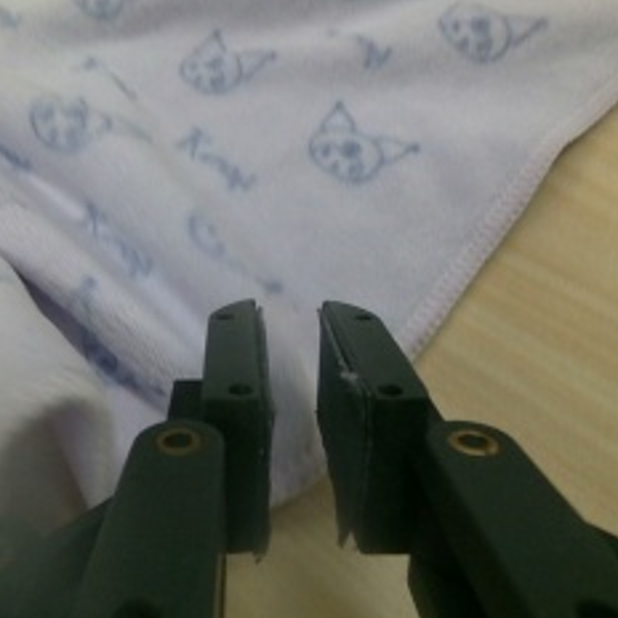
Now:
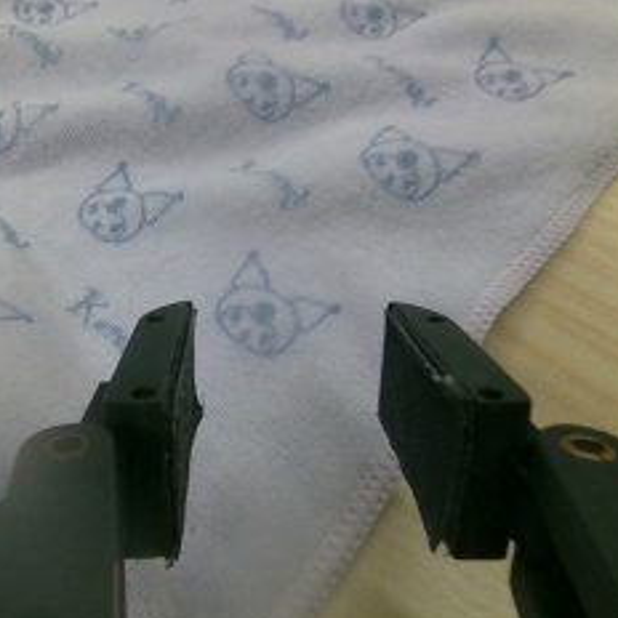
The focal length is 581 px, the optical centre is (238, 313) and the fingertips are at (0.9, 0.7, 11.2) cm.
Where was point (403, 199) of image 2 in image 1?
[475, 61]
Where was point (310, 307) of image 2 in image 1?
[392, 145]
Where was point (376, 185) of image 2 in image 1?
[452, 47]
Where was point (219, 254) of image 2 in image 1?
[309, 103]
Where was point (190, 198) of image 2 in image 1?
[282, 57]
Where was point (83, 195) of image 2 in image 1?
[183, 56]
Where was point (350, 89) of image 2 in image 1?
out of view
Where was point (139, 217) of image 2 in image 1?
[236, 72]
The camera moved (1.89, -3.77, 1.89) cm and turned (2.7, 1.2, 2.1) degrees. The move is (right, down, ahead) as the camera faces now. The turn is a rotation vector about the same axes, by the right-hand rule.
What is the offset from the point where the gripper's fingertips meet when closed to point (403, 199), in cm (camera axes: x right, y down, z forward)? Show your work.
Same point in image 1: (475, 61)
Lens distortion: small
With the camera's turn undone = (475, 61) rotated by (-2.7, -1.2, -2.1) degrees = (448, 87)
Shift in y = 87 - 199 = -112 px
Pixels from centre = 87 - 313 = -226 px
Depth = (focal length * move down - pixels from centre * move ahead) / shift = (581 * (-3.77) - (-226) * 1.89) / (-112) = (-2190.37 - (-427.14)) / (-112) = -1763.23 / (-112) = 15.7 cm
Right of the camera = (x - centre x) * depth / focal length = (403 - 238) * 15.7 / 581 = 4.5 cm
Down from the camera = (y - centre y) * depth / focal length = (199 - 313) * 15.7 / 581 = -3.1 cm
Offset = (right, down, depth) - fingertips = (4.5, -3.1, 15.7) - (0.9, 0.7, 11.2) = (3.6, -3.8, 4.5) cm
If I closed now, would that point be between the fingertips? no
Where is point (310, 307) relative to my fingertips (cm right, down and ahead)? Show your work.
Same point in image 1: (392, 145)
Lens distortion: small
With the camera's turn undone = (392, 145) rotated by (-2.7, -1.2, -2.1) degrees = (372, 170)
Shift in y = 170 - 307 = -137 px
Pixels from centre = 170 - 313 = -143 px
Depth = (focal length * move down - pixels from centre * move ahead) / shift = (581 * (-3.77) - (-143) * 1.89) / (-137) = (-2190.37 - (-270.27)) / (-137) = -1920.1 / (-137) = 14.0 cm
Right of the camera = (x - centre x) * depth / focal length = (310 - 238) * 14.0 / 581 = 1.7 cm
Down from the camera = (y - centre y) * depth / focal length = (307 - 313) * 14.0 / 581 = -0.1 cm
Offset = (right, down, depth) - fingertips = (1.7, -0.1, 14.0) - (0.9, 0.7, 11.2) = (0.8, -0.8, 2.8) cm
If I closed now, would that point be between the fingertips? no
